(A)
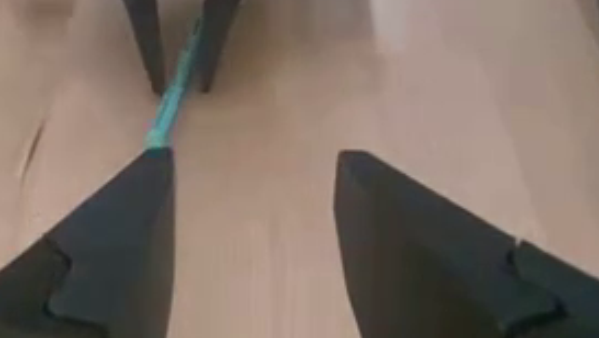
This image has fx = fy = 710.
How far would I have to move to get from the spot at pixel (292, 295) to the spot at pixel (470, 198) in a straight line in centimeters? 7.3
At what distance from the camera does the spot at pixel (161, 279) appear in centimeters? 9.2
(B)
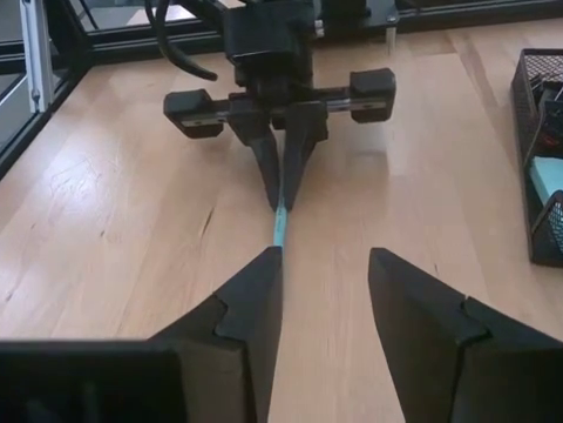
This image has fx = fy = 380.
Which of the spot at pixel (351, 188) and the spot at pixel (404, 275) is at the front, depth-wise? spot at pixel (404, 275)
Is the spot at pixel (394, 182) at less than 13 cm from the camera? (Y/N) N
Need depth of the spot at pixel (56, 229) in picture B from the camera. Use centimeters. 31.4
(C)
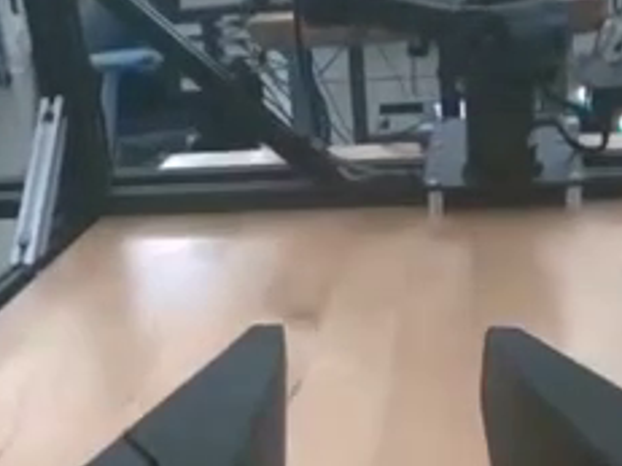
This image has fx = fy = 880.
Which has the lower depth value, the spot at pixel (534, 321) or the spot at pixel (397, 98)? spot at pixel (534, 321)
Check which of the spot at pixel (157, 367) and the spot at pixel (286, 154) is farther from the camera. spot at pixel (286, 154)
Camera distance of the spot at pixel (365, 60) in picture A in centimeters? 30.7
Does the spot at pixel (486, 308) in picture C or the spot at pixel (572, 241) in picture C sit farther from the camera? spot at pixel (572, 241) in picture C
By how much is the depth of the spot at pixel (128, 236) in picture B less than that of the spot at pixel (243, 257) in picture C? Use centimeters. 33.8
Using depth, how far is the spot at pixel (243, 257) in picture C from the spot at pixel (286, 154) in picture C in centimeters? 10.9
